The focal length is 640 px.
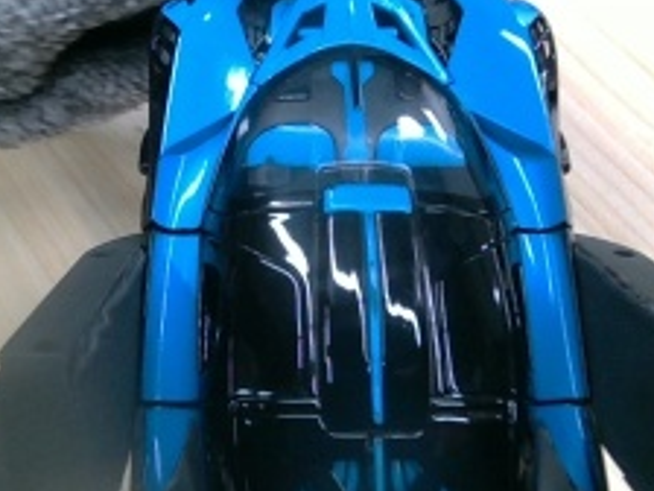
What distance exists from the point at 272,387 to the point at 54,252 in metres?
0.117

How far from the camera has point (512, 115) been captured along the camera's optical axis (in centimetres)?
8.8

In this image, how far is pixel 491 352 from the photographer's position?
7.9 centimetres

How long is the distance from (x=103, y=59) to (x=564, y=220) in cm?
9.4

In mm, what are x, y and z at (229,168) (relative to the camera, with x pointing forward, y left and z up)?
(84, 13, 10)

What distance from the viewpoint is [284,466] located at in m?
0.075

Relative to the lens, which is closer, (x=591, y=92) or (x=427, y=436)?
(x=427, y=436)

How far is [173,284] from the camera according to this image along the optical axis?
7.9cm

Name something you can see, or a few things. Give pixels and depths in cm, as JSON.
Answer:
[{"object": "blue toy car", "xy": [366, 314], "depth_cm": 7.6}]

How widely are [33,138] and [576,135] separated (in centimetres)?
14.6

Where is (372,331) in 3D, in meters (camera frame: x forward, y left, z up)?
(0.076, -0.005, -0.010)

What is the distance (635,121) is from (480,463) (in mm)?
148

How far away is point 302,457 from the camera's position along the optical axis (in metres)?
0.074

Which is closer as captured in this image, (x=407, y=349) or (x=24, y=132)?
(x=407, y=349)

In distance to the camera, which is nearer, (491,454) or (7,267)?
(491,454)

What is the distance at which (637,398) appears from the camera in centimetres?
7.6

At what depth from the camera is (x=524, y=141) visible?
0.087 metres

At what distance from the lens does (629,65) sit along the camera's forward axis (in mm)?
198
